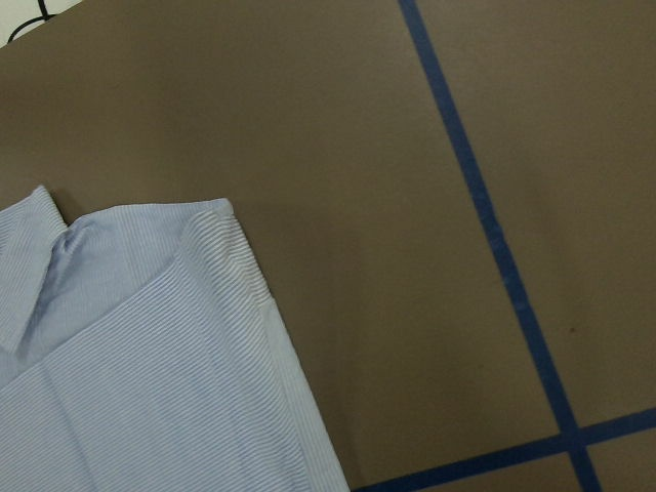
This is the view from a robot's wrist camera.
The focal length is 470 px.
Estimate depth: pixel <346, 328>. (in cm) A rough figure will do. The camera is 30 centimeters from pixel <346, 328>.
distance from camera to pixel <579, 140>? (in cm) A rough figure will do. Somewhere near 27 centimeters.
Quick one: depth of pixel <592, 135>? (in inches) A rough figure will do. About 11 inches from the camera.
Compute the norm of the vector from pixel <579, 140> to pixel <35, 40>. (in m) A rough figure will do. About 0.40 meters, straight-line.
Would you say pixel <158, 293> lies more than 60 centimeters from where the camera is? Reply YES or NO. NO
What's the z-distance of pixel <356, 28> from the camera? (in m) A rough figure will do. I'd say 0.31 meters.
